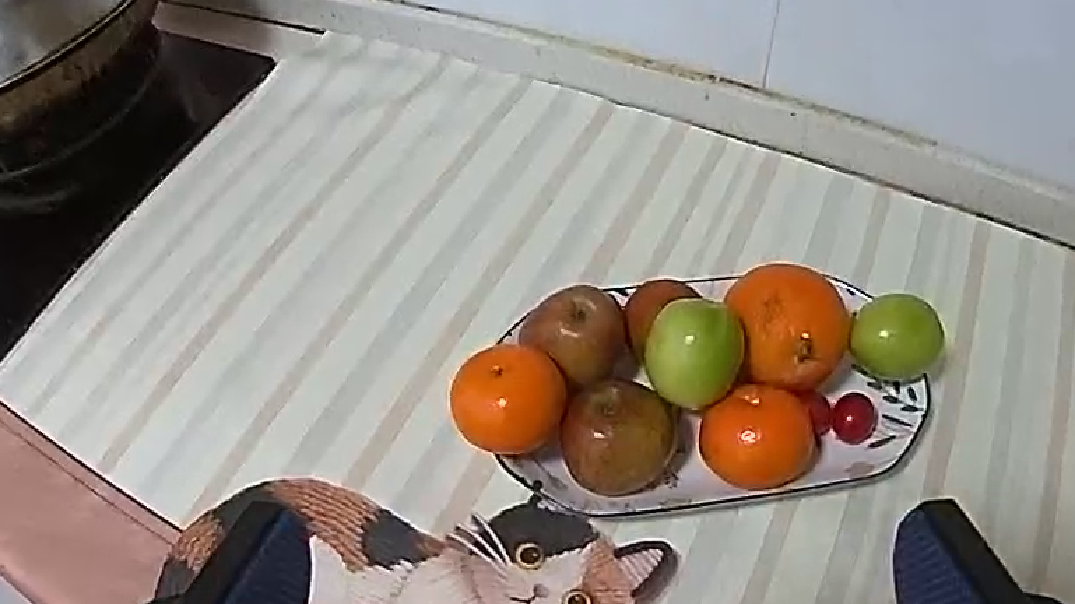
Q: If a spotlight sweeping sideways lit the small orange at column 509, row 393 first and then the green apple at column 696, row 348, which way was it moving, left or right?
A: right
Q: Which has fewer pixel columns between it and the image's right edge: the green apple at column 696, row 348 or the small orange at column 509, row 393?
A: the green apple
